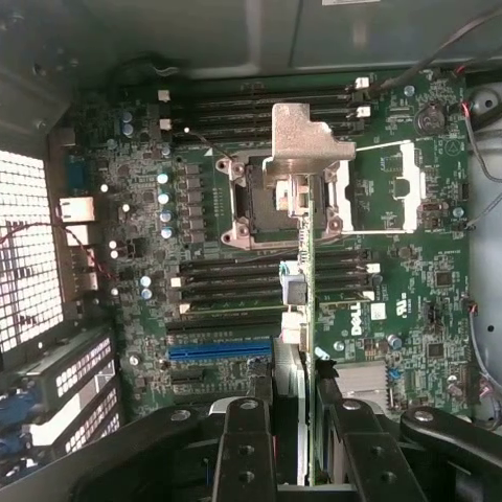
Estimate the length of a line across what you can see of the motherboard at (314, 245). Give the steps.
Physical size ≈ 28.6 cm
Endpoints: (102, 254), (467, 240)
Apparent size = sqrt((467 - 102)^2 + (254 - 240)^2) = 365 px
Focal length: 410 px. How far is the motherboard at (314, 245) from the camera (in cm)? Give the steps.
Distance from the camera = focal length * physical size / apparent size = 410 * 28.6 / 365 = 32.1 cm
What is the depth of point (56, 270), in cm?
28.5
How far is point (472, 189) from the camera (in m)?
0.33
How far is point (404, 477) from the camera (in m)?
0.07
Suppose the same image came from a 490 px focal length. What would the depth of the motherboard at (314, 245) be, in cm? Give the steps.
Distance from the camera = focal length * physical size / apparent size = 490 * 28.6 / 365 = 38.4 cm
